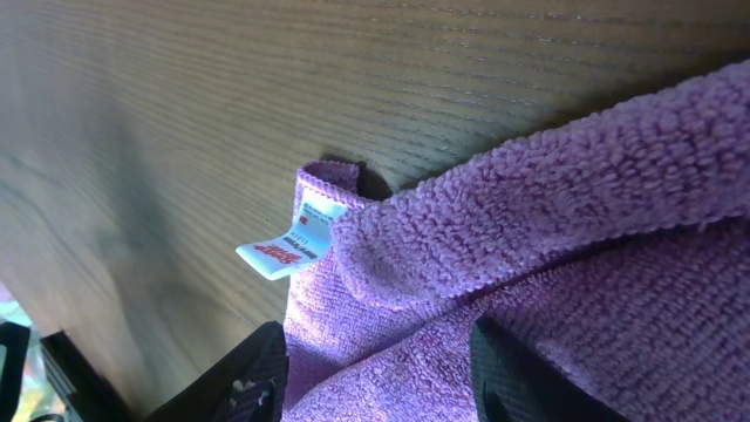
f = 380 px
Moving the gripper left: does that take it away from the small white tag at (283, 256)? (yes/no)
No

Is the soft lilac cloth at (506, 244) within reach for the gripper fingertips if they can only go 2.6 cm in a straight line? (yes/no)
No

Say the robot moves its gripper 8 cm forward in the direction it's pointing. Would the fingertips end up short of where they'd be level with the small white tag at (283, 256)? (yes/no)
No

